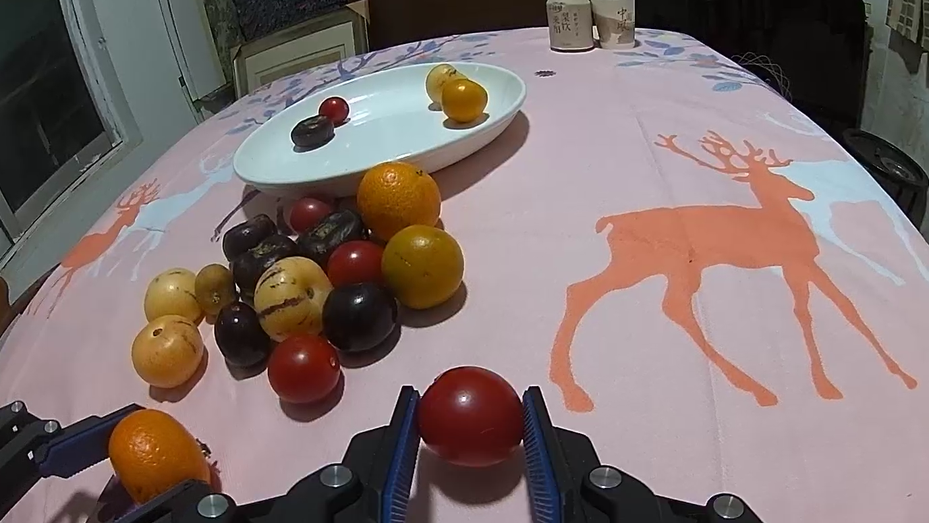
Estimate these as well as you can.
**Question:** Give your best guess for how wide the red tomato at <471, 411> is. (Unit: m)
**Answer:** 0.03 m

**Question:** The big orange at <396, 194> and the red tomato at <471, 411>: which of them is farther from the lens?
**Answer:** the big orange

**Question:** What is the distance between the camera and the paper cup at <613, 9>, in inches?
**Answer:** 18 in

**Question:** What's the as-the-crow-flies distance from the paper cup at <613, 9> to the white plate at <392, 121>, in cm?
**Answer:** 37 cm

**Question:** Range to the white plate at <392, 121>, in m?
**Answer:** 0.37 m

